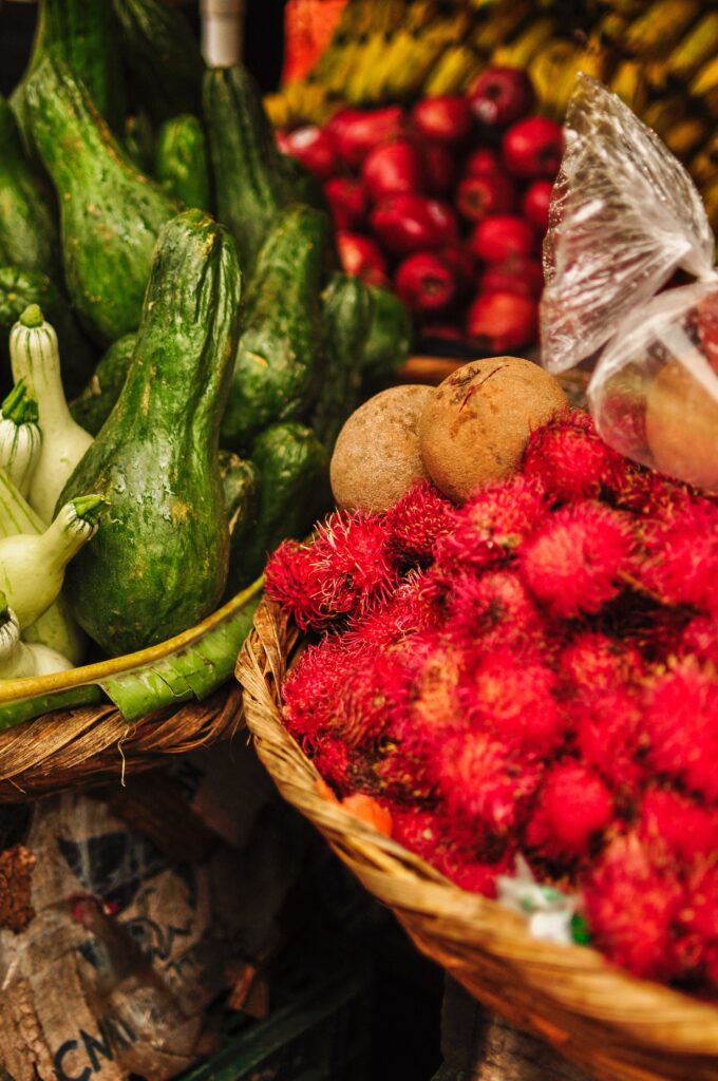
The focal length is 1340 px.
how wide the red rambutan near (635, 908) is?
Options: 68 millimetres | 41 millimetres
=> 41 millimetres
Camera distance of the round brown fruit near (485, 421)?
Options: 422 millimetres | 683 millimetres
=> 683 millimetres
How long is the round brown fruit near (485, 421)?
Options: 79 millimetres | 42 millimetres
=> 79 millimetres
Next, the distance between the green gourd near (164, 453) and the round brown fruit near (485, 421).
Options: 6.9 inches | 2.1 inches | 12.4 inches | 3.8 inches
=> 6.9 inches
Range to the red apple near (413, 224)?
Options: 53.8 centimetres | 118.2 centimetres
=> 118.2 centimetres
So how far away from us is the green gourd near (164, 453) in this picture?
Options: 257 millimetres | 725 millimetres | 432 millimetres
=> 725 millimetres
